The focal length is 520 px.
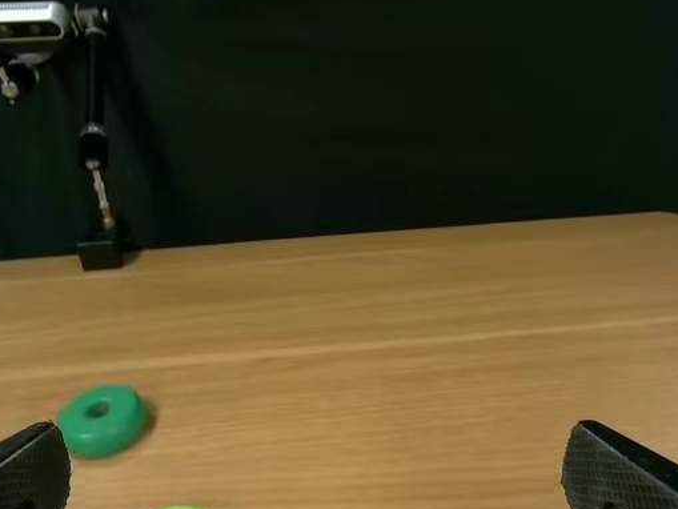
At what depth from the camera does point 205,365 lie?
1.371ft

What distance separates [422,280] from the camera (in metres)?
0.534

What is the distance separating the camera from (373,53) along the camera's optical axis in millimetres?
646

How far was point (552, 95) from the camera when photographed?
2.204ft

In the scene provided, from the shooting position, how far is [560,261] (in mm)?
560

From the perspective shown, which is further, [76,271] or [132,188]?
[132,188]

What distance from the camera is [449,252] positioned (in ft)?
1.937

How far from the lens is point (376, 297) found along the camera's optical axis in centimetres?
50.7

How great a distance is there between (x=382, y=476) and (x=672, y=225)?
1.686 feet

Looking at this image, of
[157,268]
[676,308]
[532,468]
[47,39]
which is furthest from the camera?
[157,268]

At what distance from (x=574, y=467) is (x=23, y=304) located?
1.855 feet

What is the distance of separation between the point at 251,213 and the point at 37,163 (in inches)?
11.46

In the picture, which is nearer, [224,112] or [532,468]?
[532,468]

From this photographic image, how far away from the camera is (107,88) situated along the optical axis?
0.654 meters

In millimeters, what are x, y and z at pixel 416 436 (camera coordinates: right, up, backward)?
(51, -121, -343)

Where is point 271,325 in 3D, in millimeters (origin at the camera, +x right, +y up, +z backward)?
(-62, -65, -468)

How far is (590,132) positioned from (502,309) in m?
0.350
